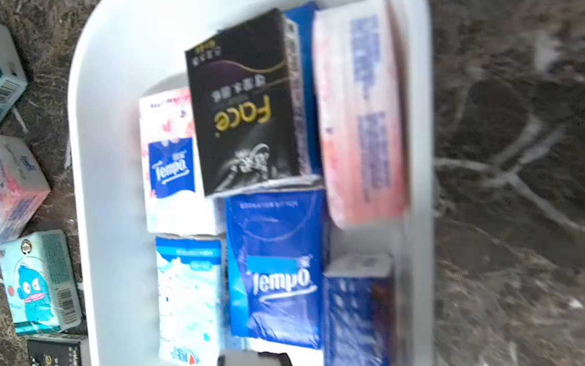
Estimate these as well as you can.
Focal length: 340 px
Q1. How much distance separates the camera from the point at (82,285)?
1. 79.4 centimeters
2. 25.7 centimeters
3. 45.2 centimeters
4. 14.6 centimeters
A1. 2

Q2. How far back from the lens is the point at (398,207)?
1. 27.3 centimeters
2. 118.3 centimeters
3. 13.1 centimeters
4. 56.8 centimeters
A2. 3

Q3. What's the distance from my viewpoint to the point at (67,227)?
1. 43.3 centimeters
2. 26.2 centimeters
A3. 2

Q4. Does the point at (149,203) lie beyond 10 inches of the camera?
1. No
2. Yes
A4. 1

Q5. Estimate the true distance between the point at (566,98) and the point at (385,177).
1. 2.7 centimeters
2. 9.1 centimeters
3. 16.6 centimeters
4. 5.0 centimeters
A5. 2

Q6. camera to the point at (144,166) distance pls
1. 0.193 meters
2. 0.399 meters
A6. 1

